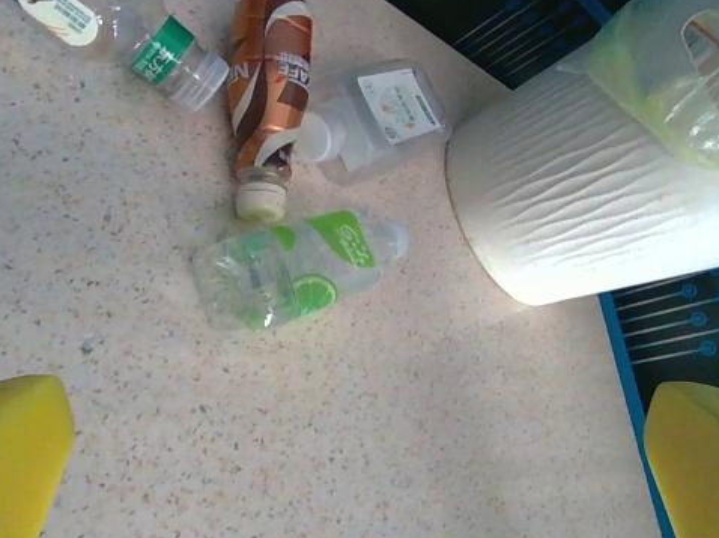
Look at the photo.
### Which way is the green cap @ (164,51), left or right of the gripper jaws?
Left.

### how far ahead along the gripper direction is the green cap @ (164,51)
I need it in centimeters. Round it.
~27 cm.

